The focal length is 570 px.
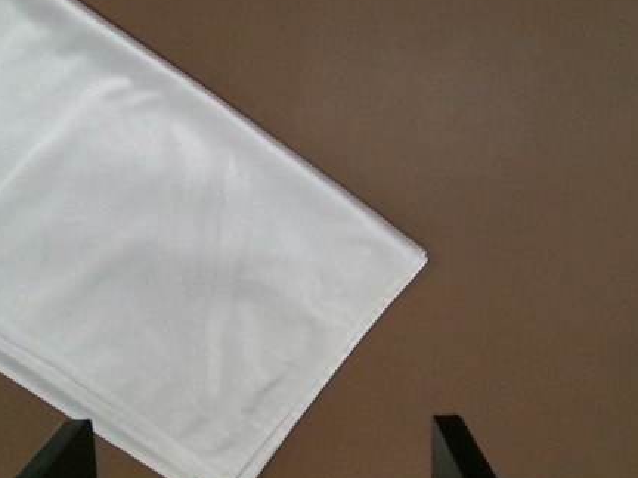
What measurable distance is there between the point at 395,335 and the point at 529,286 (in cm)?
14.2

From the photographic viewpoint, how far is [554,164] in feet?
1.823

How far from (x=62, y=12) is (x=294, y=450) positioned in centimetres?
49.3

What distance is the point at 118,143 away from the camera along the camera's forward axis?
1.792ft

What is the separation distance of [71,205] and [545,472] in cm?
55.9

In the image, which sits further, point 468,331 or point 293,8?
point 468,331

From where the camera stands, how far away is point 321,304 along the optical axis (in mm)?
574

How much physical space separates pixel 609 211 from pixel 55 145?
21.49 inches

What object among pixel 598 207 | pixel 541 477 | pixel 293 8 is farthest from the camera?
pixel 541 477

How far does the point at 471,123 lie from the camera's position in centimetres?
54.8

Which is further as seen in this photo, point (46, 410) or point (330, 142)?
point (46, 410)

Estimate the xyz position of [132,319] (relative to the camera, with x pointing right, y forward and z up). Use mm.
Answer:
(-189, 577, -81)

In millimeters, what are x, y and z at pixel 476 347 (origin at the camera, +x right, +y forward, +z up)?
(159, 586, -109)

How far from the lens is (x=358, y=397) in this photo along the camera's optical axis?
595 mm

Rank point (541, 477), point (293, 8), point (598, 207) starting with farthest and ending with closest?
point (541, 477), point (598, 207), point (293, 8)

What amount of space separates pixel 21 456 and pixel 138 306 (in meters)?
0.211

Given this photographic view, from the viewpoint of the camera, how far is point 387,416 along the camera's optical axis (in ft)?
1.964

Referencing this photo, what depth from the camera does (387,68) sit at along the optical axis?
0.539 metres

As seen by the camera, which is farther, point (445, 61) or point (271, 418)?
point (271, 418)

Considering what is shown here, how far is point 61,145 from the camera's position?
54.6 centimetres

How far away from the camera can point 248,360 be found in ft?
1.918

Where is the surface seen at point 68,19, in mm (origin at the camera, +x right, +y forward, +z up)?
(-237, 523, 207)

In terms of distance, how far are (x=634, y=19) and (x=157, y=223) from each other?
19.50 inches
